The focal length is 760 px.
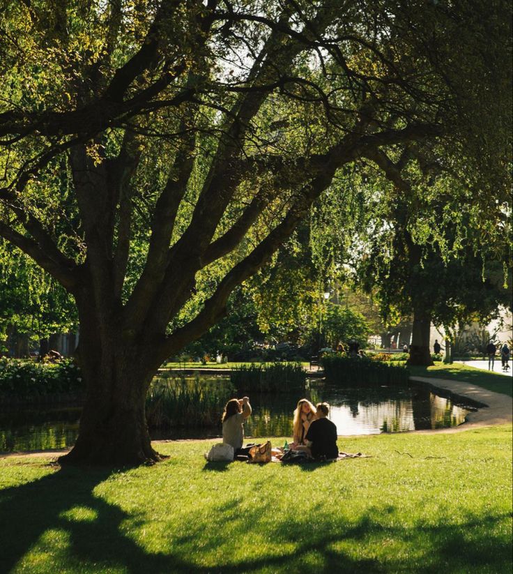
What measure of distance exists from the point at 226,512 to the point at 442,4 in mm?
5803

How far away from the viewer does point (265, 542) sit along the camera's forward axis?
291 inches

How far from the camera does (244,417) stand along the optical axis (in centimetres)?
1364

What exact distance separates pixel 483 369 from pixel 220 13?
3672 cm

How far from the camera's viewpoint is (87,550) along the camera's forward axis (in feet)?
23.1

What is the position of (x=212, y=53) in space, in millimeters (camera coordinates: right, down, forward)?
(-420, -2252, 7371)

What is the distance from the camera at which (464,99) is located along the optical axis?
7.40 meters

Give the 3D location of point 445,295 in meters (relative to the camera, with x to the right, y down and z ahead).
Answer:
(9.33, 0.41, 37.84)

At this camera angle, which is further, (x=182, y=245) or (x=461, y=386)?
(x=461, y=386)

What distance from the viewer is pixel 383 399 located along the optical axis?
27.8 metres

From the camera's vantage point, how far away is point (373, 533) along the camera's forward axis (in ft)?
25.5

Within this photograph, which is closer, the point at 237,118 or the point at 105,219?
the point at 237,118

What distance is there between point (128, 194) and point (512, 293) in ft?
97.5

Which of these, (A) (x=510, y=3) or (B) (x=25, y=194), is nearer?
(A) (x=510, y=3)

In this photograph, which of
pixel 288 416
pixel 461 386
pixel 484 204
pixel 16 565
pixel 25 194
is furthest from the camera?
pixel 461 386

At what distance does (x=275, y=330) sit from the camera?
173ft

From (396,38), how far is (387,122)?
2.81m

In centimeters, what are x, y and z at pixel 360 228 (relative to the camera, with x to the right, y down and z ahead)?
(197, -111, 1448)

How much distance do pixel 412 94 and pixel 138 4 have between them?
2.75 m

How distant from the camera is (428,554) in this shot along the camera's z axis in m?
7.12

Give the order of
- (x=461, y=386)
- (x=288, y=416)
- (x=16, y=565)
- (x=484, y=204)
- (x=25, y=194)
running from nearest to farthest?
(x=16, y=565) → (x=484, y=204) → (x=25, y=194) → (x=288, y=416) → (x=461, y=386)

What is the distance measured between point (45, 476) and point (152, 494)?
2.12m

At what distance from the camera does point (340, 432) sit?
1977cm
